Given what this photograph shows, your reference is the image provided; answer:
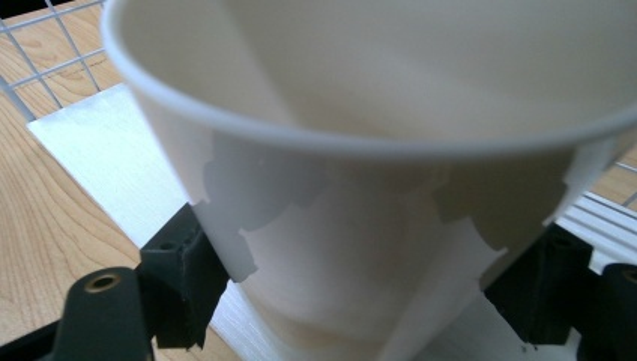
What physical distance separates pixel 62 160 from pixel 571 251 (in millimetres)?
216

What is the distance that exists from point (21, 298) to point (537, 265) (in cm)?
18.8

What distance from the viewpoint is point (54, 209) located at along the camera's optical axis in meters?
0.169

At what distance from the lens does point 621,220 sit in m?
0.149

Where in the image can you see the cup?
(361, 181)

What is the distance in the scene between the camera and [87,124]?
193mm

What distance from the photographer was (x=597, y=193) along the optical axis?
0.573 ft

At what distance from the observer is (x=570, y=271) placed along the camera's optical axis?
0.216 ft

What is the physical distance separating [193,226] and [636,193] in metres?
0.223

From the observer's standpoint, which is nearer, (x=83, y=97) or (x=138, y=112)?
(x=138, y=112)

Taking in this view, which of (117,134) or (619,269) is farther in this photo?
(117,134)

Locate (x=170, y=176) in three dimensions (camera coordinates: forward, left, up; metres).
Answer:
(0.164, 0.074, 0.002)

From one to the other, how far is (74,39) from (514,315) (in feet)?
1.275

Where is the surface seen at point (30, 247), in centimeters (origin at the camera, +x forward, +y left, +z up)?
(15.4, 13.7, -3.2)

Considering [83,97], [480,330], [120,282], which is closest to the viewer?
[120,282]

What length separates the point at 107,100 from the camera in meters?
0.209

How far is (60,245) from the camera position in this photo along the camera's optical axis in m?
0.155

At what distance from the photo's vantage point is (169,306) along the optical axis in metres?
0.067
